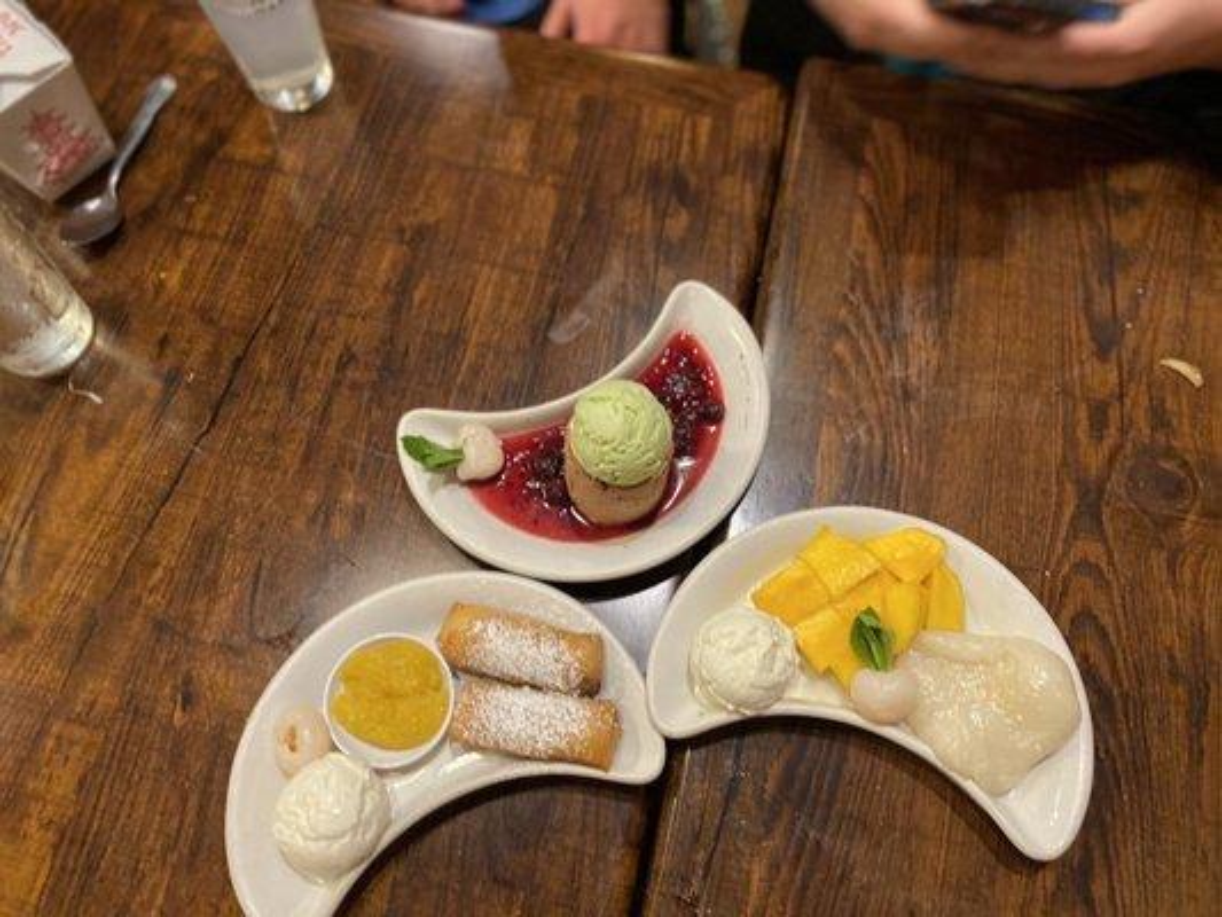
The small white dipping bowl lies at roughly 726 millimetres from the camera.
Edge to edge, the vanilla ice cream scoop seen at x=331, y=817 spans 59 millimetres.
The real-world width of the small white dipping bowl is close to 66 millimetres.
Setting the dessert platter seen at x=886, y=659 against the mango slice seen at x=909, y=553, the bigger one is the dessert platter.
